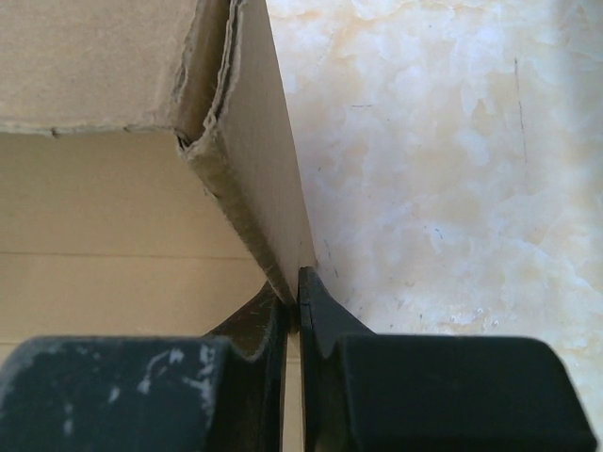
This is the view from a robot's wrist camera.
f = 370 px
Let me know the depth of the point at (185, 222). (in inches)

about 8.3 inches

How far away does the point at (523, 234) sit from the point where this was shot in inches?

about 8.3 inches

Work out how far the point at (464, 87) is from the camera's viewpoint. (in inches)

about 9.0 inches

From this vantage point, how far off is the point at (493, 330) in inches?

about 8.1 inches

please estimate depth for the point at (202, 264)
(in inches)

about 9.3 inches

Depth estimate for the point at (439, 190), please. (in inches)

about 8.8 inches

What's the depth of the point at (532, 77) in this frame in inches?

about 8.7 inches

